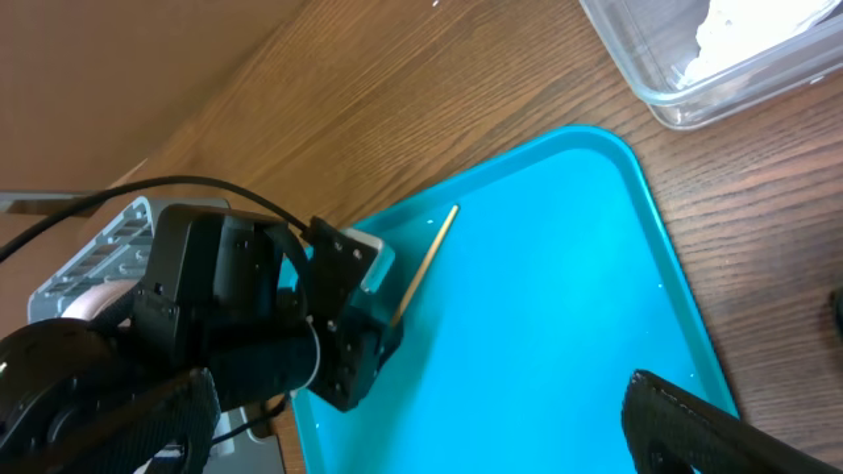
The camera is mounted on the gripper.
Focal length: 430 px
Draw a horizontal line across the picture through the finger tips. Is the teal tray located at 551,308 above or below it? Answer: above
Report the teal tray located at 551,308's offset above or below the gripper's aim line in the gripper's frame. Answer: down: 4.8 inches
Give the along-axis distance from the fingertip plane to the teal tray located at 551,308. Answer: ~8.3 inches
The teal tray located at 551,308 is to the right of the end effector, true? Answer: yes
